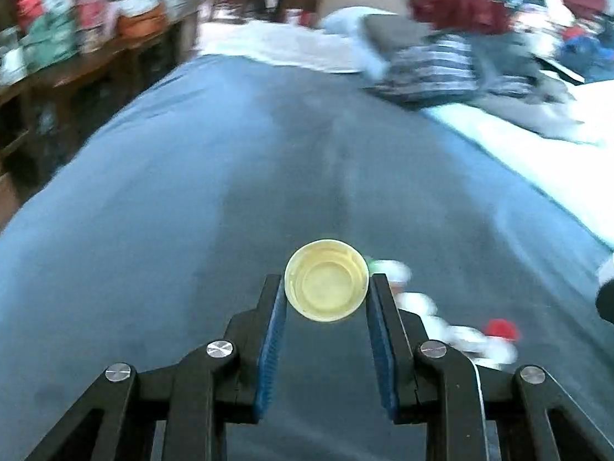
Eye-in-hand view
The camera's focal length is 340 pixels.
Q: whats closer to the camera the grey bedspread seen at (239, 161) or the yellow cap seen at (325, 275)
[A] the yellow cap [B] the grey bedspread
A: A
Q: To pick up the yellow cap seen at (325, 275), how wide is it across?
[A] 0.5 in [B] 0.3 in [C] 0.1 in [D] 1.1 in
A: D
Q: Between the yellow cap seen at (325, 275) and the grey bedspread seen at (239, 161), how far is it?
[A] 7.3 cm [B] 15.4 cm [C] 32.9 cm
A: C
